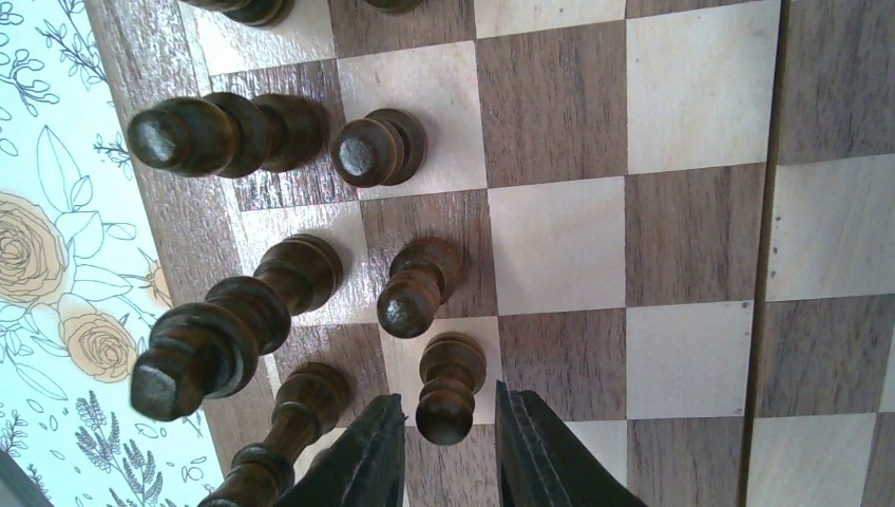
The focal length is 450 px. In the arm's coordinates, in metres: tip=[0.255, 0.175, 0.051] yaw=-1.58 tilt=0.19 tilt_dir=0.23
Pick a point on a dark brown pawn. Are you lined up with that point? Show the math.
Dark brown pawn: at (426, 268)
Spot straight below the gripper: (458, 418)
Error right in the picture ≈ -0.007 m
Error up in the picture ≈ 0.031 m
Picture right, in the arm's axes = (cos(yaw), sin(yaw)) = (cos(-1.58), sin(-1.58)) = (-0.009, -1.000)
Picture up, in the arm's axes = (-sin(yaw), cos(yaw)) = (1.000, -0.009)
Move = error right * picture right + error up * picture up = -0.007 * (-0.009, -1.000) + 0.031 * (1.000, -0.009) = (0.031, 0.007) m
Goal = tip + move = (0.255, 0.175) + (0.031, 0.007) = (0.286, 0.182) m
Distance to move = sqrt(0.031^2 + 0.007^2) = 0.032 m
Lined up (within 0.02 m)? 0.032 >= 0.02, so no
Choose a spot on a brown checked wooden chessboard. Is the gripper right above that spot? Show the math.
Brown checked wooden chessboard: at (653, 182)
Spot straight below the gripper: (458, 418)
Error right in the picture ≈ 0.042 m
Error up in the picture ≈ 0.047 m
Picture right, in the arm's axes = (cos(yaw), sin(yaw)) = (cos(-1.58), sin(-1.58)) = (-0.009, -1.000)
Picture up, in the arm's axes = (-sin(yaw), cos(yaw)) = (1.000, -0.009)
Move = error right * picture right + error up * picture up = 0.042 * (-0.009, -1.000) + 0.047 * (1.000, -0.009) = (0.047, -0.042) m
Goal = tip + move = (0.255, 0.175) + (0.047, -0.042) = (0.302, 0.133) m
Distance to move = sqrt(0.047^2 + (-0.042)^2) = 0.063 m
Lined up (within 0.02 m)? 0.063 >= 0.02, so no
